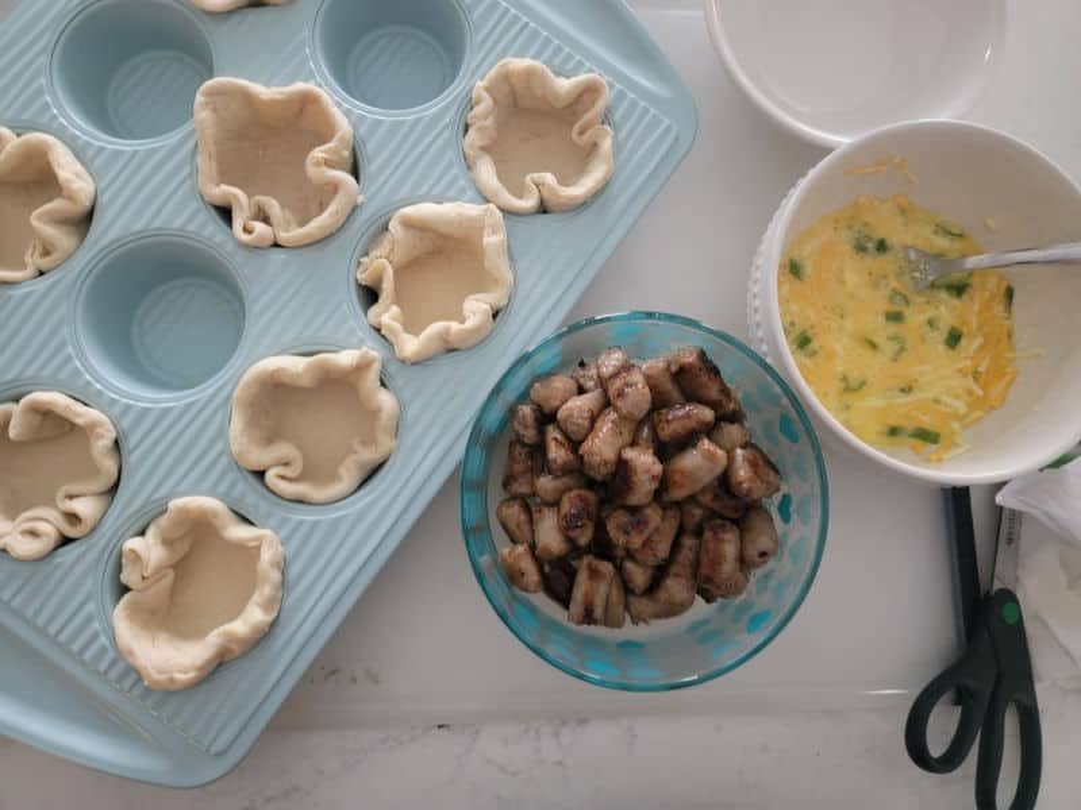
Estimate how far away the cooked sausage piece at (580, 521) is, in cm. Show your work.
Opposite edges: (580, 488), (580, 548)
Physical span ~ 2.3 cm
Apparent span = 548 - 488 = 60 px
Focal length ~ 850 px
Distance from the camera = focal length * physical span / apparent span = 850 * 2.3 / 60 = 32.6 cm
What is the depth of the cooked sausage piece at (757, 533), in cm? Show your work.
Opposite edges: (758, 505), (761, 567)
Physical span ~ 2.4 cm
Apparent span = sqrt((761 - 758)**2 + (567 - 505)**2) = 62 px
Distance from the camera = focal length * physical span / apparent span = 850 * 2.4 / 62 = 32.9 cm
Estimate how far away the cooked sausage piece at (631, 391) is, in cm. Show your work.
Opposite edges: (618, 373), (641, 420)
Physical span ~ 2.0 cm
Apparent span = sqrt((641 - 618)**2 + (420 - 373)**2) = 52 px
Distance from the camera = focal length * physical span / apparent span = 850 * 2.0 / 52 = 32.7 cm
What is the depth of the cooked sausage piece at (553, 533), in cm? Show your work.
Opposite edges: (539, 505), (557, 559)
Physical span ~ 2.2 cm
Apparent span = sqrt((557 - 539)**2 + (559 - 505)**2) = 57 px
Distance from the camera = focal length * physical span / apparent span = 850 * 2.2 / 57 = 32.8 cm
